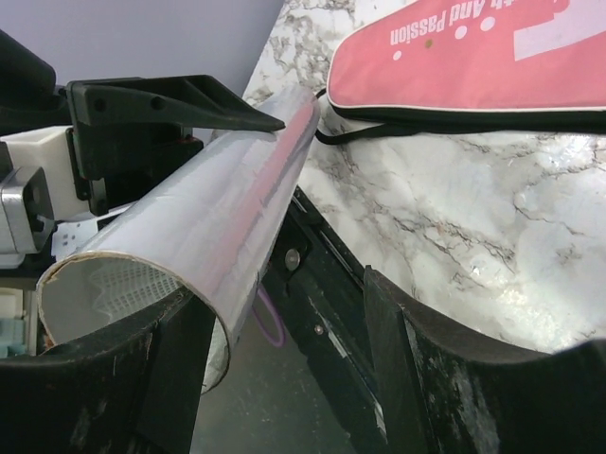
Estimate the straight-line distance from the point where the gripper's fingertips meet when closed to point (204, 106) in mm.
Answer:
161

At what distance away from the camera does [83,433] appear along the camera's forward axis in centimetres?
6.2

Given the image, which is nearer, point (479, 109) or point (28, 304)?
point (479, 109)

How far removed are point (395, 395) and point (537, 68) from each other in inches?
11.77

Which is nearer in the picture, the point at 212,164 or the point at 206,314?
the point at 206,314

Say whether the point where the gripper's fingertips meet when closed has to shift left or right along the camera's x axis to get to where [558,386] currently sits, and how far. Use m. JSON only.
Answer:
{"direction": "right", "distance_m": 0.033}

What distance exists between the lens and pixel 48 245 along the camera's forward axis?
501 mm

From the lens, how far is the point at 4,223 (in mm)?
196

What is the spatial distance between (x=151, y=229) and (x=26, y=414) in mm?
76

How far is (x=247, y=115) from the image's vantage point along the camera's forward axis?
252mm

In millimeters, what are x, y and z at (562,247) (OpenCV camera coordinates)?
(192, 14, 274)

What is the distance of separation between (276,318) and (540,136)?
380 millimetres

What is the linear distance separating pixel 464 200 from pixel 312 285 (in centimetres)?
21.8

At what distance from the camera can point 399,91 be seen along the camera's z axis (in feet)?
1.264

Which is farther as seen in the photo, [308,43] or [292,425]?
[308,43]

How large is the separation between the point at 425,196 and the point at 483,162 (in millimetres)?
62

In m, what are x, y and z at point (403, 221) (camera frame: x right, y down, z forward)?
(0.101, -0.007, 0.384)

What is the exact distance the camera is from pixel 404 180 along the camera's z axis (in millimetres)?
389

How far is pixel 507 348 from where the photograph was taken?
2.81 inches

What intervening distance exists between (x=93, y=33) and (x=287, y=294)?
1.596ft

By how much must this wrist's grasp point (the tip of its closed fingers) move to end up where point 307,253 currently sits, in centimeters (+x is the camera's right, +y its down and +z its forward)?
(0.8, 1.2, 34.2)

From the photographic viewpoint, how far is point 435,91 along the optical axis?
353mm

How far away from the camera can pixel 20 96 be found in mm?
250

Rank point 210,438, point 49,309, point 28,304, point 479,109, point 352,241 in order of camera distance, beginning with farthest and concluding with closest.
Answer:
point 28,304
point 210,438
point 352,241
point 479,109
point 49,309

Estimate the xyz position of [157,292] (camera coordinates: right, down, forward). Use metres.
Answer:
(-0.059, 0.026, 0.149)

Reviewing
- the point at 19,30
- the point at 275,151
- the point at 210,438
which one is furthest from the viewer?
the point at 210,438

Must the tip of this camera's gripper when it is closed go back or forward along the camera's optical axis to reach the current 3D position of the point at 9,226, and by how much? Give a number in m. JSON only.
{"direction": "forward", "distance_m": 0.049}
